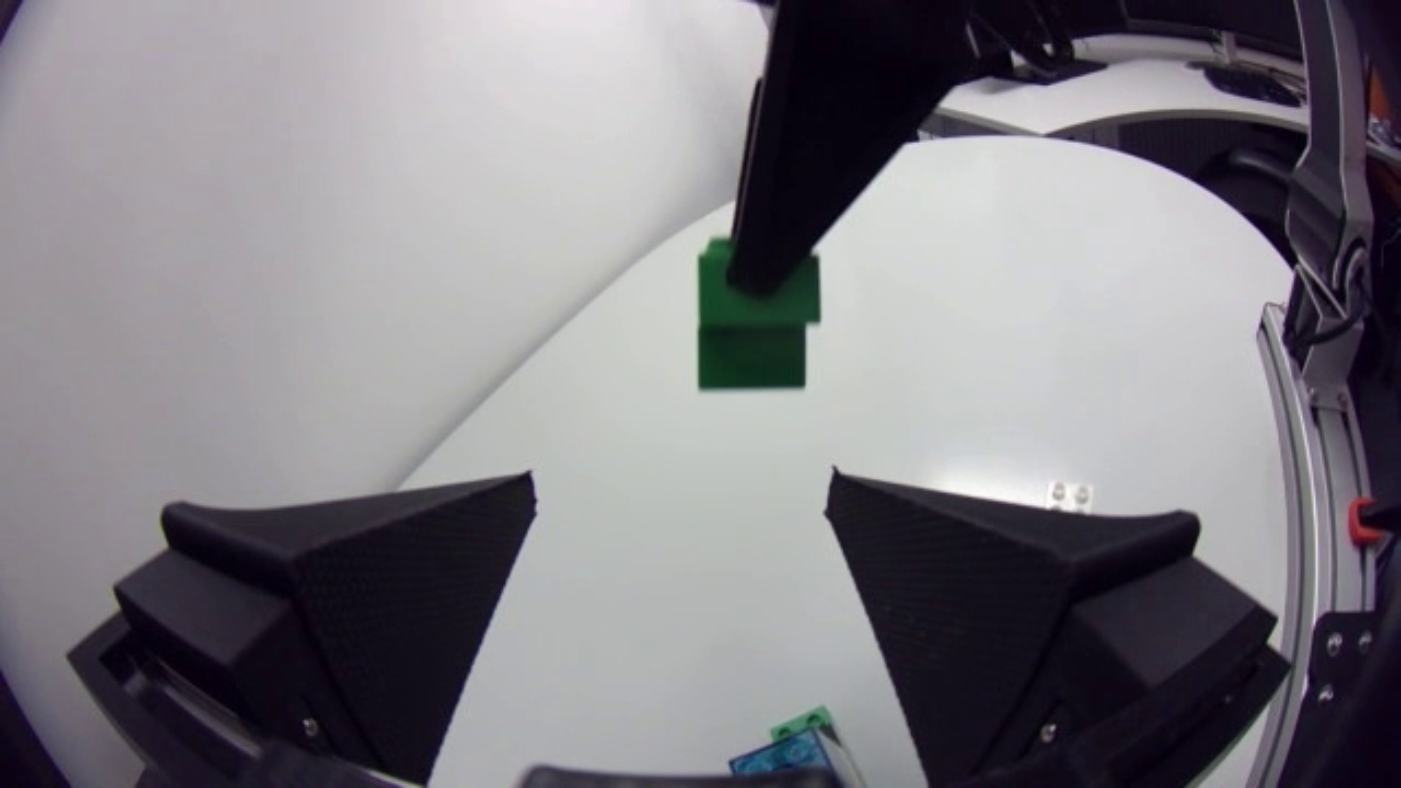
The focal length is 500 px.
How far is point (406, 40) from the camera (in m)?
0.52
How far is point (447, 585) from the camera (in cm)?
6.8
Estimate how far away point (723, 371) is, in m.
0.13
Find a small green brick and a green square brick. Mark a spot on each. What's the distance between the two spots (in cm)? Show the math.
Small green brick: pixel (800, 721), depth ≈ 19.6 cm
Green square brick: pixel (751, 357), depth ≈ 13.1 cm
Offset across the image ≈ 18.8 cm
Depth offset = 19.6 − 13.1 = 6.5 cm
Distance = √(offset across the image² + depth offset²) = √(18.8² + 6.5²) = 19.9 cm
